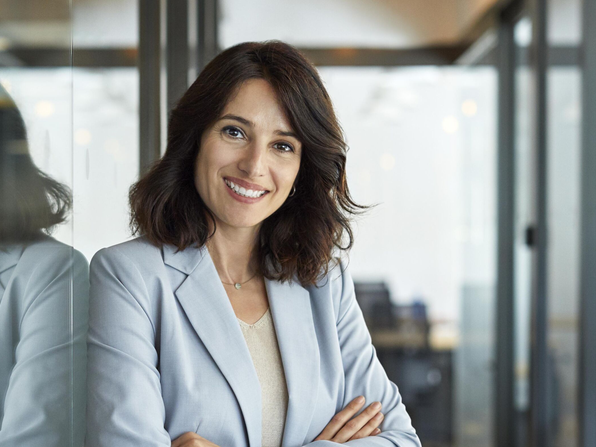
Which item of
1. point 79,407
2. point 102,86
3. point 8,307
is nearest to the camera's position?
point 8,307

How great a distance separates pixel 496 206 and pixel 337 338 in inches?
93.0

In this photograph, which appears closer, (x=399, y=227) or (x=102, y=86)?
(x=102, y=86)

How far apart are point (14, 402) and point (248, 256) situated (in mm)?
563

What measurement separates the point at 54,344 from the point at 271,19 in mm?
1999

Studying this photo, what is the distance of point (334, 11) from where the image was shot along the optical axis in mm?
2978

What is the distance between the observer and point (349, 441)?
1400 millimetres

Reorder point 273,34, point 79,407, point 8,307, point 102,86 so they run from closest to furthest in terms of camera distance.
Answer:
point 8,307, point 79,407, point 102,86, point 273,34

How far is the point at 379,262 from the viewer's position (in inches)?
131

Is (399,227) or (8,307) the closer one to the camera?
(8,307)

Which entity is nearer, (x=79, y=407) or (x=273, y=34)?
(x=79, y=407)

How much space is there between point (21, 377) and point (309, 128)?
672 mm

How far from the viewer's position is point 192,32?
2.49 metres

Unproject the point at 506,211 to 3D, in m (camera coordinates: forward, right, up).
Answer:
(3.73, 0.95, 0.05)

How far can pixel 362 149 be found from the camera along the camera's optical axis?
10.2 ft

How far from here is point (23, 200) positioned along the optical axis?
3.84ft

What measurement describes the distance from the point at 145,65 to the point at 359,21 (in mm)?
1193

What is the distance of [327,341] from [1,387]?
619mm

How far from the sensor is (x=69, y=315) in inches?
51.1

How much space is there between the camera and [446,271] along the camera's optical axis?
3428 millimetres

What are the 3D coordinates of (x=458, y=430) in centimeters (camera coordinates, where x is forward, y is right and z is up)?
(371, 75, -97)

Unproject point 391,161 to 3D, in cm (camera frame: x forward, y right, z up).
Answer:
(322, 37, 24)

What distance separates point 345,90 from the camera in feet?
10.1
